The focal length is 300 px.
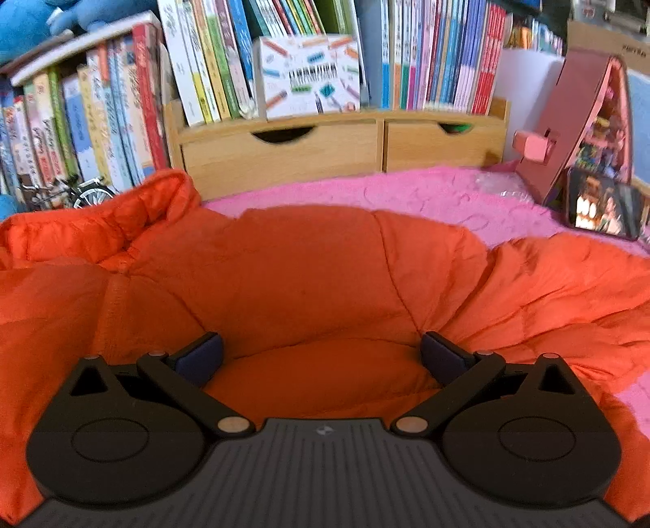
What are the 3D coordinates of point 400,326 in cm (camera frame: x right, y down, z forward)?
(3.7, 3.1, 14.0)

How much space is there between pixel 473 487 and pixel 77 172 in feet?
1.433

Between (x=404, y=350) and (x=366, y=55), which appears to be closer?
(x=404, y=350)

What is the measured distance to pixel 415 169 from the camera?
1.248ft

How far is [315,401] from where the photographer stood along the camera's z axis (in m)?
0.110

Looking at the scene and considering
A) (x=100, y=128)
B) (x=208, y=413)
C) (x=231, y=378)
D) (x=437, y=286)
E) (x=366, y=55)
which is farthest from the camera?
(x=366, y=55)

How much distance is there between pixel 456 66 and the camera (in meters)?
0.362

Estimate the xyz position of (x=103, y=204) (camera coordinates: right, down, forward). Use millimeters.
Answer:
(-180, -47, 196)

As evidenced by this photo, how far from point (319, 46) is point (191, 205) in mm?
217

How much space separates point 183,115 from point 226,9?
0.148 metres

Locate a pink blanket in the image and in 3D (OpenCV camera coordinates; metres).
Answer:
[427,195], at (0.119, -0.077, 0.331)

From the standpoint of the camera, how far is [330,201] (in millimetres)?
316

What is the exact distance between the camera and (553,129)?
293 millimetres

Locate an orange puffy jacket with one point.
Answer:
(309,264)

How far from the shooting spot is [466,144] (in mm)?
384

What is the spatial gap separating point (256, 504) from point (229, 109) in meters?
0.390

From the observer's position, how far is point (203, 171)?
11.73 inches

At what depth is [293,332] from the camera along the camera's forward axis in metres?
0.137

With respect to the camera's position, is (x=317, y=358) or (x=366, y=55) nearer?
(x=317, y=358)
